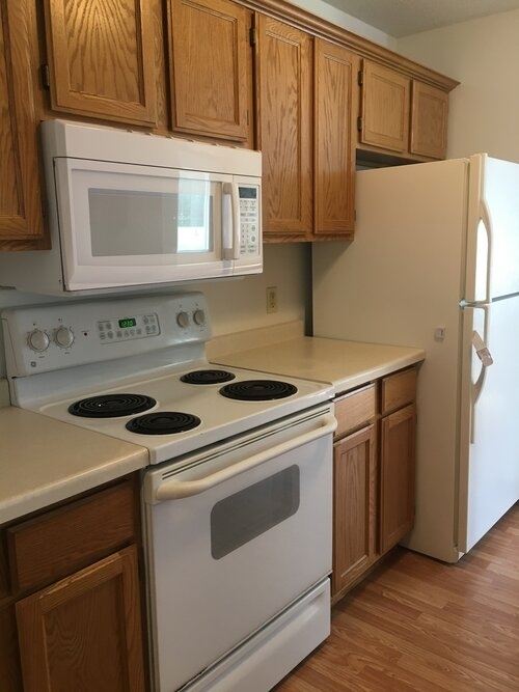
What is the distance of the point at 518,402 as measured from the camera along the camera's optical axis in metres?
2.68

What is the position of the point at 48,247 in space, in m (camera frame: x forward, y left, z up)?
(1.46, 0.52, 0.24)

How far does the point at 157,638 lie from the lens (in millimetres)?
1386

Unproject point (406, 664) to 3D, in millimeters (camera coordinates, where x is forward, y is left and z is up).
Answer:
(1904, -475, -1031)

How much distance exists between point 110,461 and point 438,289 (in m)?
1.55

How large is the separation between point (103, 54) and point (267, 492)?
1.24 metres

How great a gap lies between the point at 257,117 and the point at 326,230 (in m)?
0.56

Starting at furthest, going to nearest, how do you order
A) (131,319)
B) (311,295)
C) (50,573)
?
(311,295), (131,319), (50,573)

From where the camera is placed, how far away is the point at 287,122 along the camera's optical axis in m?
2.09

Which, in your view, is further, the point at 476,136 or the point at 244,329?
the point at 476,136

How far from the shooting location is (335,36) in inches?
87.4

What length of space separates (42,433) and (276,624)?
2.98 feet

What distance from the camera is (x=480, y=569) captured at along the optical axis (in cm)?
242

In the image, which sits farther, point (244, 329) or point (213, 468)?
point (244, 329)

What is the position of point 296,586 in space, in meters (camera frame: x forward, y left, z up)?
(1.81, -0.11, -0.74)

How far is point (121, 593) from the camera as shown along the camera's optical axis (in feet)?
4.31

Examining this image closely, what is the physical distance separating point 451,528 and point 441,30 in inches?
97.7

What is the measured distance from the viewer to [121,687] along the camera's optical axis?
53.2 inches

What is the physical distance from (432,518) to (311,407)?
40.3 inches

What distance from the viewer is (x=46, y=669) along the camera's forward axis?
3.85 ft

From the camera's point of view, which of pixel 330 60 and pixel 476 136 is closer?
pixel 330 60

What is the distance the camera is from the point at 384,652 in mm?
1967

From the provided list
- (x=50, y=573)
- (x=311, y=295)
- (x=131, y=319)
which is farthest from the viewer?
(x=311, y=295)
